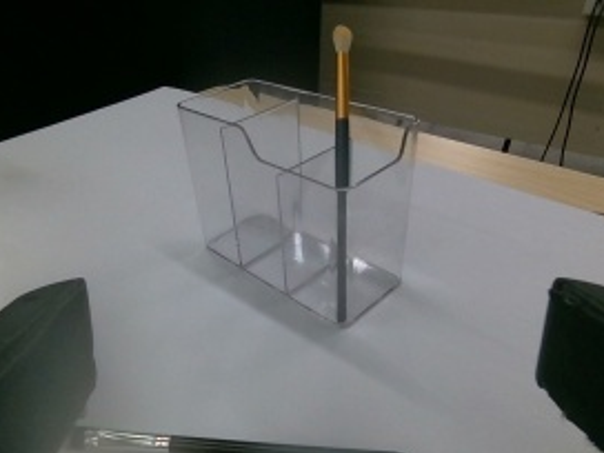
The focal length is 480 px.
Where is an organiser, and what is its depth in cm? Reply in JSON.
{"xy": [292, 225], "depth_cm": 24.7}
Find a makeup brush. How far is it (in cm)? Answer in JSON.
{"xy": [340, 32], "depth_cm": 25.0}
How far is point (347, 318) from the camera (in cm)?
25.9
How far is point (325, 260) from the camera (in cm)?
24.1
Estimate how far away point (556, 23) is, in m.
1.206
